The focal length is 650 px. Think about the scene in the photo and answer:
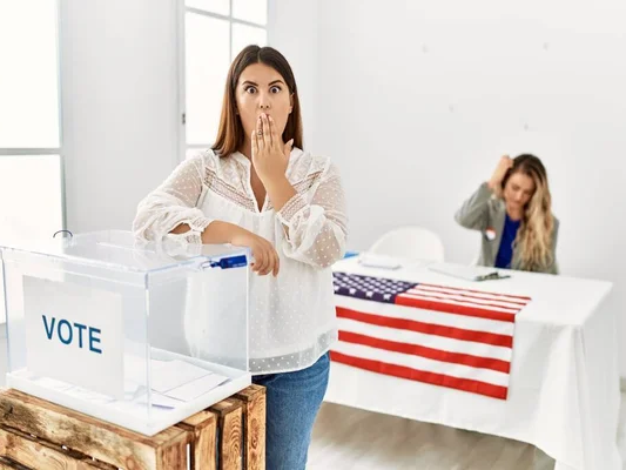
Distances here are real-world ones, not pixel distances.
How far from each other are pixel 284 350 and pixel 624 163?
295cm

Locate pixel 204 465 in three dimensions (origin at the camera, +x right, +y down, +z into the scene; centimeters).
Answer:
(-15, 33, 93)

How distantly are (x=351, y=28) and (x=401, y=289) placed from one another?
237 cm

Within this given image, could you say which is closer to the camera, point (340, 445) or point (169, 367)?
point (169, 367)

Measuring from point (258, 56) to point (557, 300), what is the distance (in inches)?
69.9

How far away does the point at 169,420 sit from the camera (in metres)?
0.92

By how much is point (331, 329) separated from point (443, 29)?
315 centimetres

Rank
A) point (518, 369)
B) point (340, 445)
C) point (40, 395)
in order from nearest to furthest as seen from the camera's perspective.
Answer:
point (40, 395), point (518, 369), point (340, 445)

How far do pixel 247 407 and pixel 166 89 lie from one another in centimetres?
263

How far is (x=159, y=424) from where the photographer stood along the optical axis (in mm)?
901

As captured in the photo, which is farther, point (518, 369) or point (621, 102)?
point (621, 102)

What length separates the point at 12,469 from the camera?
1.02 metres

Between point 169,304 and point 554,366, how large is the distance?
1.66 metres

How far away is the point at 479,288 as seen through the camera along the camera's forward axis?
2791 mm

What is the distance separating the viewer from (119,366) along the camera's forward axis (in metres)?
0.91

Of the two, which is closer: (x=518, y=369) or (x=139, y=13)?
(x=518, y=369)

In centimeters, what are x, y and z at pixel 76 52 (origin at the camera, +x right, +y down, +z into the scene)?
(-104, -81, 287)

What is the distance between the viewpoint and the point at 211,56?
3.72 m

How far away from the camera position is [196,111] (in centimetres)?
366

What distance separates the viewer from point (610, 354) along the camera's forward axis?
2.66m

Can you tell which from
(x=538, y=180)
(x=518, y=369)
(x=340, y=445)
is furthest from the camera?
(x=538, y=180)

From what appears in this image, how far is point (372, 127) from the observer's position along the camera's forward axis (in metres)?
4.40

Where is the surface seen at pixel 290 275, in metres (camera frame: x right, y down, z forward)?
(-0.04, 0.08, 1.30)
